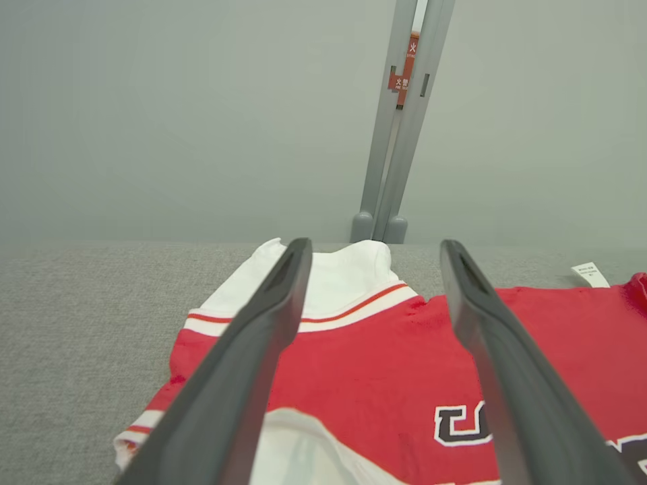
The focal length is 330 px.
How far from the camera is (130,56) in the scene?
456 millimetres

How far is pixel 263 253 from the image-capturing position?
0.29 meters

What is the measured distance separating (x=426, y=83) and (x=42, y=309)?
528mm

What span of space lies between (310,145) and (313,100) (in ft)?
0.24

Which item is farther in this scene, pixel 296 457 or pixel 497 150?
pixel 497 150

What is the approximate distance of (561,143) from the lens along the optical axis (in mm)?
570

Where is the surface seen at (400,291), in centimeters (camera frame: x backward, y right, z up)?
(-24.1, 5.8, -3.6)

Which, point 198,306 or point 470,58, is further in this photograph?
point 470,58

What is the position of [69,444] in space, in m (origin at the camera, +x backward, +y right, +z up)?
(-0.161, -0.116, -0.093)

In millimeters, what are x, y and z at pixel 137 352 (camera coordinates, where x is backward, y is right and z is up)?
(-203, -107, -64)

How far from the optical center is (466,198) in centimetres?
62.5

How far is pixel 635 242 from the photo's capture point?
74.8 centimetres

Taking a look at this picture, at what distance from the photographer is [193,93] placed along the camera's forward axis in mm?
489

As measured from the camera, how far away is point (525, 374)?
6.0 cm

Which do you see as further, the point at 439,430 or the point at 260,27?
the point at 260,27

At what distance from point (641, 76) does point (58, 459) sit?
2.891 feet

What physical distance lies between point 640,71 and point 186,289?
2.613ft

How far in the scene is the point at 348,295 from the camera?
246 millimetres

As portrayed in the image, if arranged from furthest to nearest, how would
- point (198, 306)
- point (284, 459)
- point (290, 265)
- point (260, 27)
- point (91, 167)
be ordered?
1. point (91, 167)
2. point (260, 27)
3. point (198, 306)
4. point (284, 459)
5. point (290, 265)

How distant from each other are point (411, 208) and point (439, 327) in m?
0.44

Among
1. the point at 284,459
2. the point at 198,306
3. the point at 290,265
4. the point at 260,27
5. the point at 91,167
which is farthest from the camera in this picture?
the point at 91,167

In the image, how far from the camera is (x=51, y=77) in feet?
1.52

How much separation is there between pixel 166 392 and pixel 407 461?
0.416 ft
